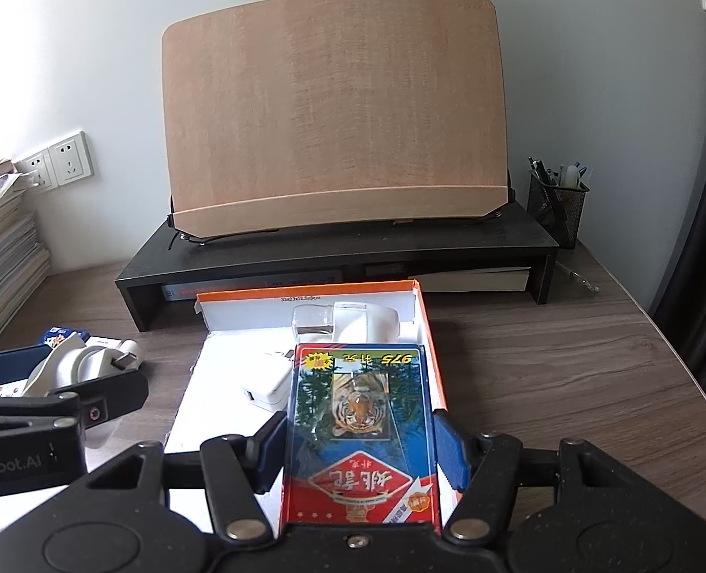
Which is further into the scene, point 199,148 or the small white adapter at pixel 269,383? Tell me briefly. Looks like point 199,148.
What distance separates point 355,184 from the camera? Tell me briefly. Maybe 406 mm.
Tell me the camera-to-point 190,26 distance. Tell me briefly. 341 mm.
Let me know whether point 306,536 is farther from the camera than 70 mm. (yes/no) No
